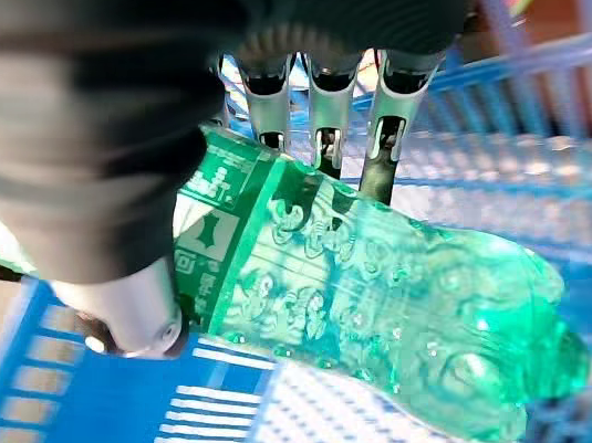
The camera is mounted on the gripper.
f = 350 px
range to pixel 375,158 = 15.3 centimetres
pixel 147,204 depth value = 5.9 centimetres
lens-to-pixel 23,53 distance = 3.8 centimetres
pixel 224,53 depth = 5.9 centimetres
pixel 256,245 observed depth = 10.5 centimetres
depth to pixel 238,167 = 10.7 centimetres
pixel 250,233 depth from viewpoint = 10.5 centimetres
